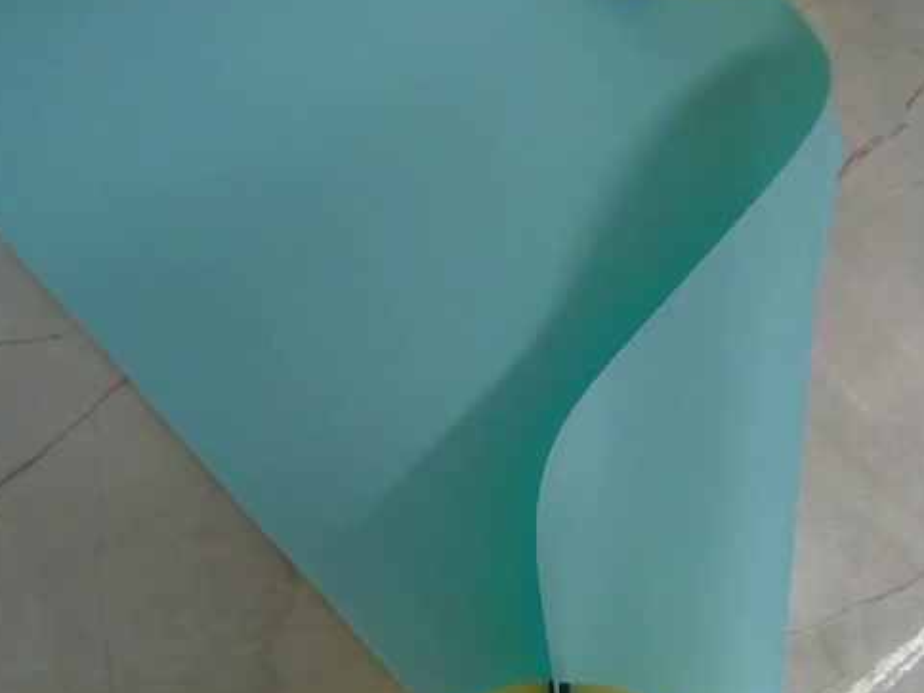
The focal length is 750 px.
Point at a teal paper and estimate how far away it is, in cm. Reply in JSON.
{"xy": [403, 239], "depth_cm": 8.3}
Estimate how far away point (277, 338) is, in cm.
8.1
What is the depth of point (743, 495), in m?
0.100
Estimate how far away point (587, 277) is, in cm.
9.1
